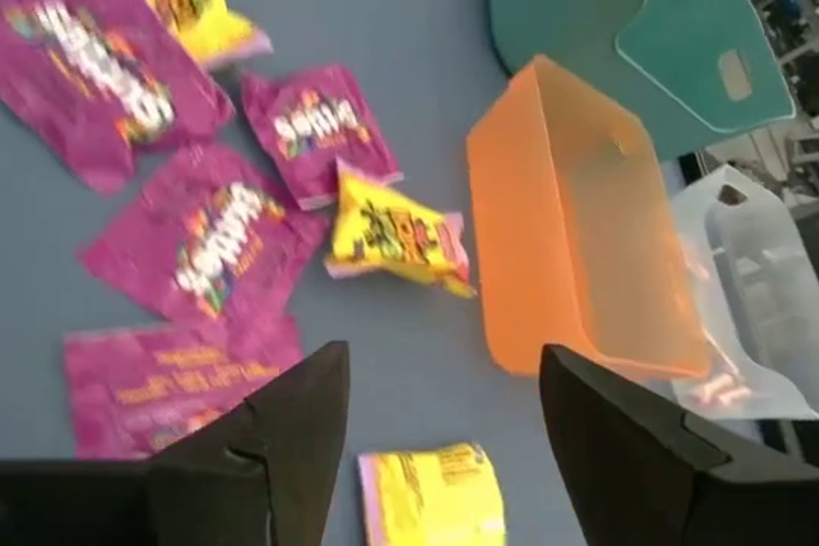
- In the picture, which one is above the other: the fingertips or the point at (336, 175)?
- In the picture, the point at (336, 175) is above the fingertips.
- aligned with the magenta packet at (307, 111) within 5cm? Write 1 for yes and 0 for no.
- 0
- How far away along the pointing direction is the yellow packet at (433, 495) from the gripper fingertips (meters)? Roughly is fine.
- It's 0.07m.
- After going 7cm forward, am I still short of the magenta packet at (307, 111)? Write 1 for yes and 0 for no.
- 1
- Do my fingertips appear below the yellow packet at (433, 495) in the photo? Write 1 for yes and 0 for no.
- 0.
